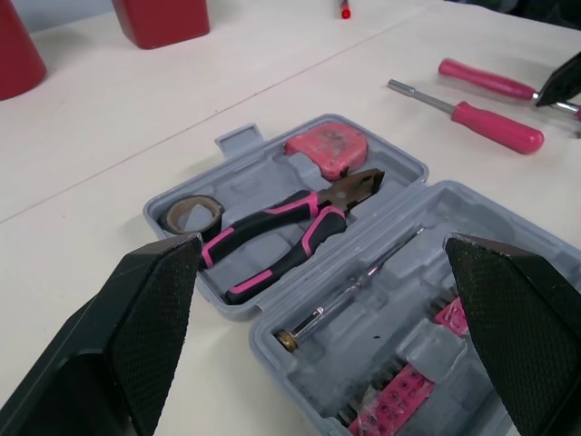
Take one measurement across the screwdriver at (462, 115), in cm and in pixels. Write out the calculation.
Actual size ≈ 17.1 cm
Opposite edges: (387, 85), (540, 146)
Apparent size = √((540 - 387)² + (146 - 85)²) = 165 px
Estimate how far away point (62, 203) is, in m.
0.29
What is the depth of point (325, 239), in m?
0.24
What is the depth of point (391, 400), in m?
0.17
